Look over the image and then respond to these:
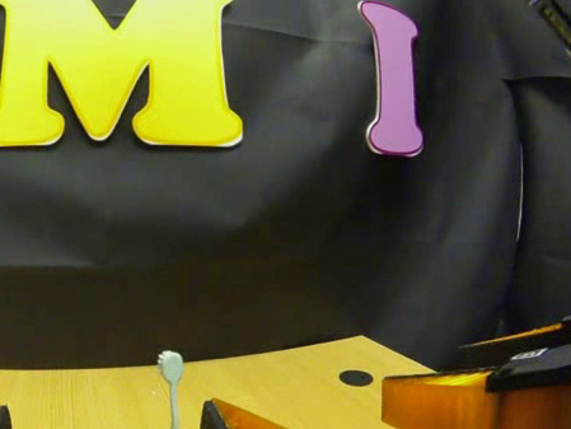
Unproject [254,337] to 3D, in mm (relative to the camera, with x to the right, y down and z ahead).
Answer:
(-38, 213, 604)

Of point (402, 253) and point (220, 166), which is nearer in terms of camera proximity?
point (220, 166)

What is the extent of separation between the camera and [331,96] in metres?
0.611

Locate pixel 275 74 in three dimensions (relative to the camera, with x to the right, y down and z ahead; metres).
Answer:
(0.000, -0.229, 0.573)

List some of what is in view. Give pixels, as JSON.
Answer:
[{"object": "toothbrush", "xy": [172, 425]}]

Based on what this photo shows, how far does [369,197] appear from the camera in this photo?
2.168 ft

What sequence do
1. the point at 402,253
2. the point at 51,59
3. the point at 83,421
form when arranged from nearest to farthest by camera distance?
1. the point at 83,421
2. the point at 51,59
3. the point at 402,253

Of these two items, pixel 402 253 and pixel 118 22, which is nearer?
pixel 118 22

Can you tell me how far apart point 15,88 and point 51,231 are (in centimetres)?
21.3

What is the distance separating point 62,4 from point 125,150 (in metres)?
0.249

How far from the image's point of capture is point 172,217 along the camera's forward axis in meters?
0.518

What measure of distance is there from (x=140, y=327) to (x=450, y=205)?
626mm

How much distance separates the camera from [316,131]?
1.979 feet

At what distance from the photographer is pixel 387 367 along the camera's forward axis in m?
0.618

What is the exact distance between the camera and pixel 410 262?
739 millimetres

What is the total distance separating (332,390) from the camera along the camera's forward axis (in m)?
0.520

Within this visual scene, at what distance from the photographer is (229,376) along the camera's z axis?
0.526m

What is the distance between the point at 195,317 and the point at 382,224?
355mm
